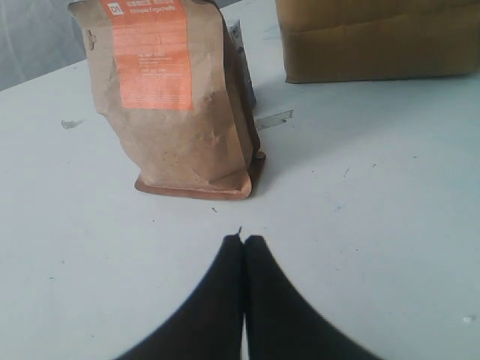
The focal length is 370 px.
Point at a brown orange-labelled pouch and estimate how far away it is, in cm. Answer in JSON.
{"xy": [169, 89], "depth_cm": 27.6}
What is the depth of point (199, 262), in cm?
28.6
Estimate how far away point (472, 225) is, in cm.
26.8
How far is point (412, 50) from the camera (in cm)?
37.2
